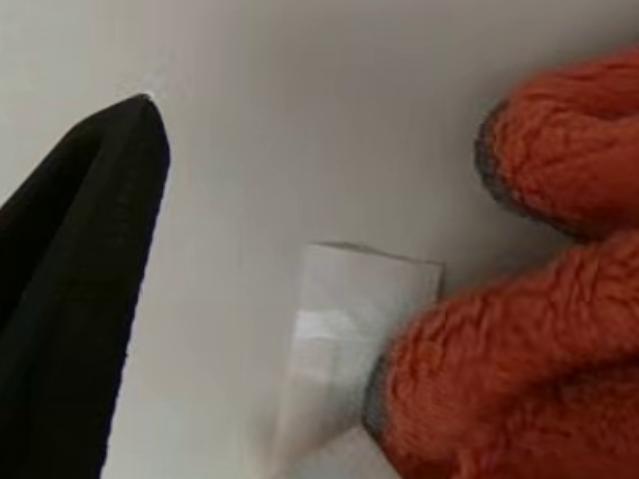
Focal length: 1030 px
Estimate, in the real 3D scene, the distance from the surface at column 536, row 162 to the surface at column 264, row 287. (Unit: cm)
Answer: It comes to 5.0cm.
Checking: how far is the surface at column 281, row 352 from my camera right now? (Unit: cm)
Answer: The camera is 16.1cm from the surface at column 281, row 352.
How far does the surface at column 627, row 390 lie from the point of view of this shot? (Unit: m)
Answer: Depth: 0.120m.
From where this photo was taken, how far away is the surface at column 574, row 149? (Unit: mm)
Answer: Looks like 127mm.
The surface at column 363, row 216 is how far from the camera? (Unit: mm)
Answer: 157mm from the camera.
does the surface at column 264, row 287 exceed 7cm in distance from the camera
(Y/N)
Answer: Y
